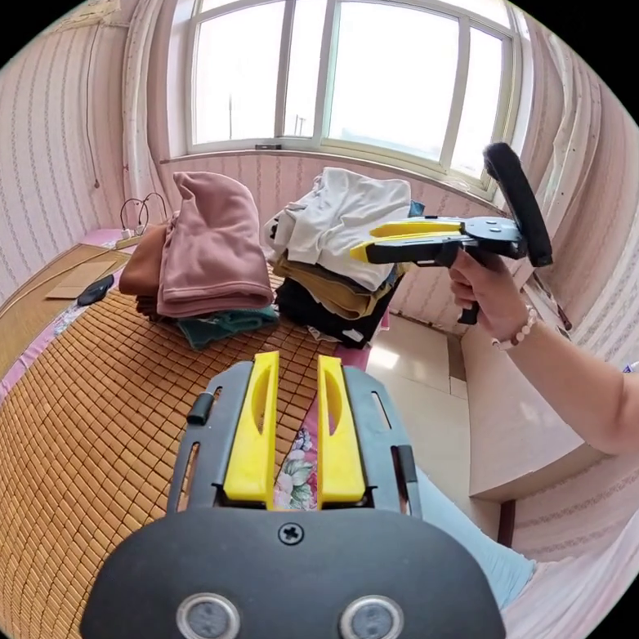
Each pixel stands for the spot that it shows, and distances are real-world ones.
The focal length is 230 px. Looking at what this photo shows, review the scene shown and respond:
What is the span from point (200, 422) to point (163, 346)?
0.40 meters

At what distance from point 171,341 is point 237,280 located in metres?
0.18

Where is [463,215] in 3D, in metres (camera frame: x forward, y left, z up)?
(1.004, -0.738, 0.554)

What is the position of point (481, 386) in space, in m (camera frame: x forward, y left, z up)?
(1.083, -0.926, -0.339)

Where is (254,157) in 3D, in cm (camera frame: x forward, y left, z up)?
(110.8, 34.2, 93.1)

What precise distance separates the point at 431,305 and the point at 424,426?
809 mm

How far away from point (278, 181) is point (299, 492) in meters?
1.40

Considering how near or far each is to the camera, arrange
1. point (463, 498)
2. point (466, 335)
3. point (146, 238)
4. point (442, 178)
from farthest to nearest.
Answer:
point (466, 335) → point (442, 178) → point (463, 498) → point (146, 238)

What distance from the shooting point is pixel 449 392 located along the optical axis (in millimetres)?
1189

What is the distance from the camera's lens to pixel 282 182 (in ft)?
3.88

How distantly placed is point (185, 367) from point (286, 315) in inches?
9.00

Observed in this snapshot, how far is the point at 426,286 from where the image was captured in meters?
1.39

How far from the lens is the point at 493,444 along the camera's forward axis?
2.603 feet

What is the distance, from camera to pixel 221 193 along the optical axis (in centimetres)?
42.4

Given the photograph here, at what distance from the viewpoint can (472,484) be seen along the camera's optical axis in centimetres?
78.0

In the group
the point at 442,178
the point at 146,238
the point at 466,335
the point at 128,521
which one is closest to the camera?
the point at 128,521

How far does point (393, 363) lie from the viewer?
4.233 ft

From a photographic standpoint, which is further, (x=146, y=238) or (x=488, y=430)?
(x=488, y=430)

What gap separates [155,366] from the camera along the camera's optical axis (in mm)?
334

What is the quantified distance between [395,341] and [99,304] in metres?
1.48

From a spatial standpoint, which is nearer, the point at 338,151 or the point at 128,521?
the point at 128,521

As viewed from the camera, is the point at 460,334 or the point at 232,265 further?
the point at 460,334

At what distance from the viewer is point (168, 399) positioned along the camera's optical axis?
292 mm
